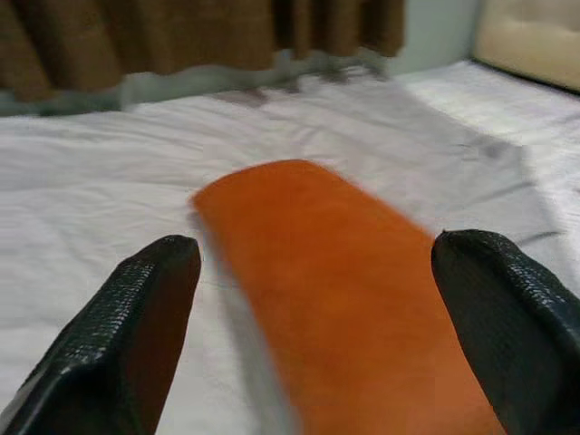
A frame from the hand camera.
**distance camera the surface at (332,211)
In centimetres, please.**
40.6 centimetres

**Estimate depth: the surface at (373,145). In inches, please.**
31.4 inches

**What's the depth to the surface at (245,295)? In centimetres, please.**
35.4 centimetres

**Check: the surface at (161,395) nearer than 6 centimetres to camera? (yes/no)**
no

